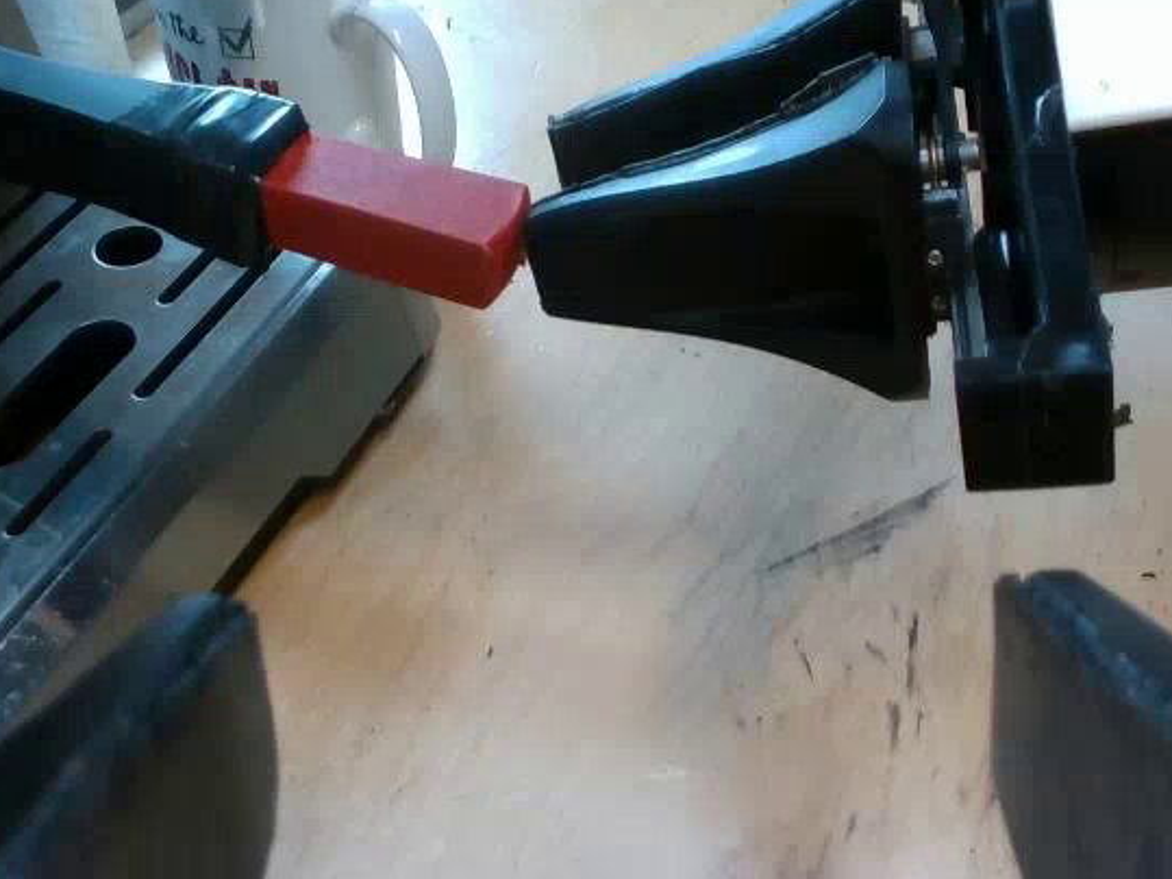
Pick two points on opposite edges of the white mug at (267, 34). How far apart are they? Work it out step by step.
Physical size: about 8.3 cm
Edge pixels: (168, 61), (398, 1)
Size in the image = sqrt((398 - 168)^2 + (61 - 1)^2) = 238 px
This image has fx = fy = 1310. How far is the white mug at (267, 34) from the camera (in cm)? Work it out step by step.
Distance = focal length * physical size / size in the image = 1310 * 8.3 / 238 = 45.7 cm
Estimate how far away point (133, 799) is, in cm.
9.1
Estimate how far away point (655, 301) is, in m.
0.233
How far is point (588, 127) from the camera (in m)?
0.261
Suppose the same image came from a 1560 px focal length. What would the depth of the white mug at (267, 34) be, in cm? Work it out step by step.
Distance = focal length * physical size / size in the image = 1560 * 8.3 / 238 = 54.4 cm
